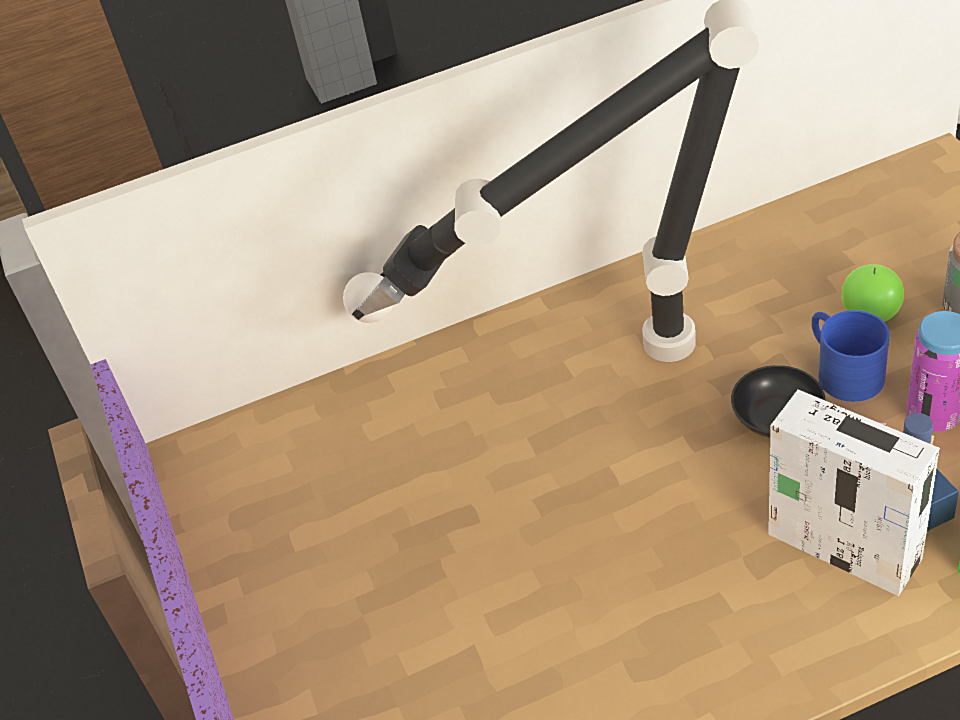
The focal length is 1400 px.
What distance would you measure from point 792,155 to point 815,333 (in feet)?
1.069

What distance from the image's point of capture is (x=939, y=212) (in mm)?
2013

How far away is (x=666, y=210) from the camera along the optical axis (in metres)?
1.724

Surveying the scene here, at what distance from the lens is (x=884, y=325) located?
176.5 centimetres

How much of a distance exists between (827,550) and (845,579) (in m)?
0.039

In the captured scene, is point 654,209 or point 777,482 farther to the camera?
point 654,209

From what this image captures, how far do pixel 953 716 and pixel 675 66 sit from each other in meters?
1.406

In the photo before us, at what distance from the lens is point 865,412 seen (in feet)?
5.832

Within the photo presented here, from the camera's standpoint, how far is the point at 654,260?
1775 millimetres

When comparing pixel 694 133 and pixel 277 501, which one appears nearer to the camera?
pixel 694 133

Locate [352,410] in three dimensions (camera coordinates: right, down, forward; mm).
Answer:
(-173, 68, 1901)

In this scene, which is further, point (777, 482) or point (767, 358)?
point (767, 358)

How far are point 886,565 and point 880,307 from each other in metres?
0.409

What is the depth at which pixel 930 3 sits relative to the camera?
1945mm

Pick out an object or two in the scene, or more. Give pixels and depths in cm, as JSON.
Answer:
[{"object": "box", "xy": [850, 490], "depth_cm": 151.4}, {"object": "mug", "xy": [852, 341], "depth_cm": 182.7}]

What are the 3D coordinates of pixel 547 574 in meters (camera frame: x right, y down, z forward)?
(0.081, 0.256, 1.672)

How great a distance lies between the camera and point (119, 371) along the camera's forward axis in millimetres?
1813

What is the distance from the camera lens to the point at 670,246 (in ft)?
5.742
